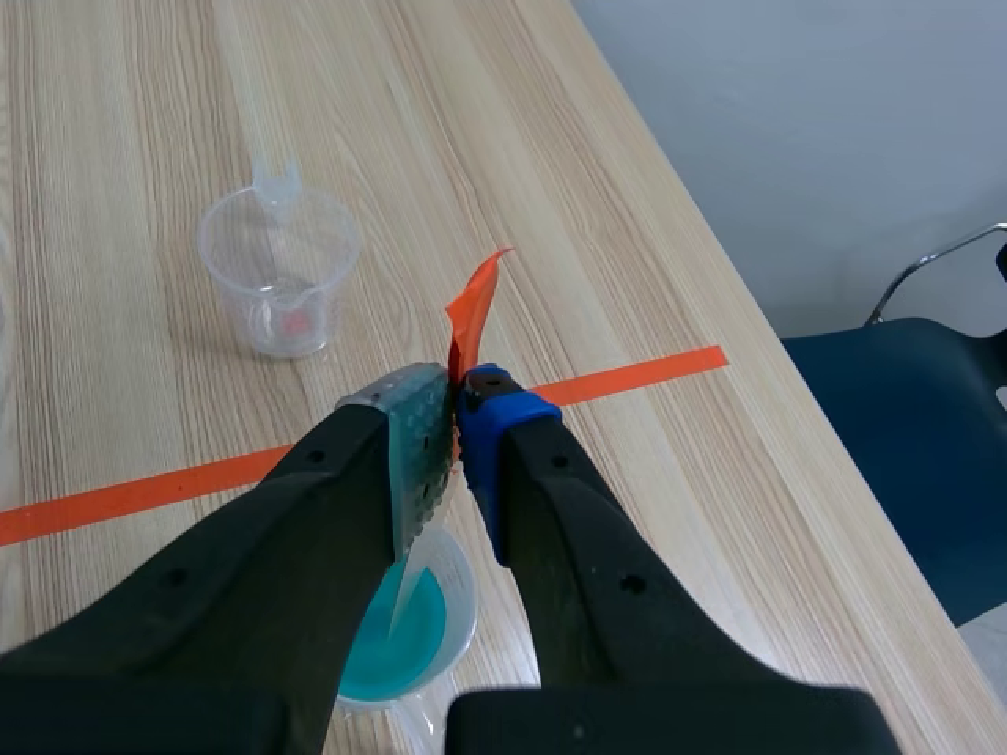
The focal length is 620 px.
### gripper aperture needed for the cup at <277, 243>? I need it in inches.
Around 4.0 inches across.

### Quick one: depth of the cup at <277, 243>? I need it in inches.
The cup at <277, 243> sits about 18.6 inches away.

